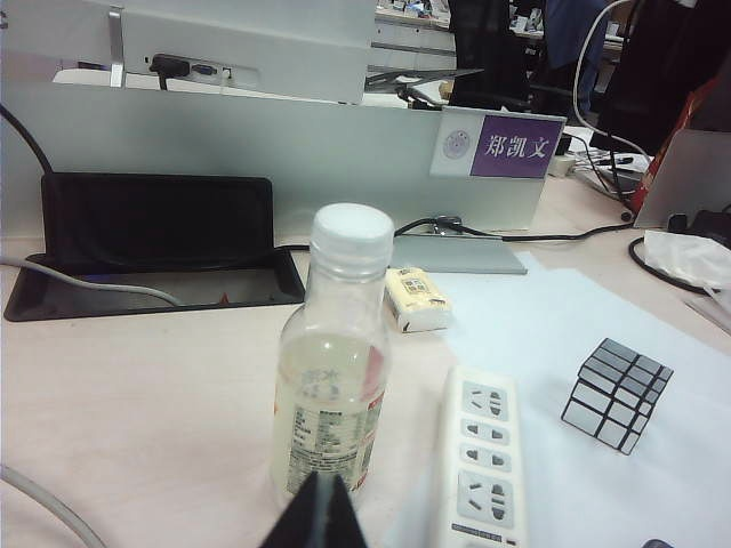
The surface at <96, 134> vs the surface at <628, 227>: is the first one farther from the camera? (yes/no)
No
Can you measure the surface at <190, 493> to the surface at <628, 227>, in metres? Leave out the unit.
0.776
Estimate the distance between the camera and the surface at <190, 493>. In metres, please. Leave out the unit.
0.334
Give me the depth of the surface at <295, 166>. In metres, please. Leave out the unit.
0.609
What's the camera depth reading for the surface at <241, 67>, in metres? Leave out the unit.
0.670
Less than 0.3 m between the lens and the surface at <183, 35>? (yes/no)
No
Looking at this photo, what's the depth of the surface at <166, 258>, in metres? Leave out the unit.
0.560
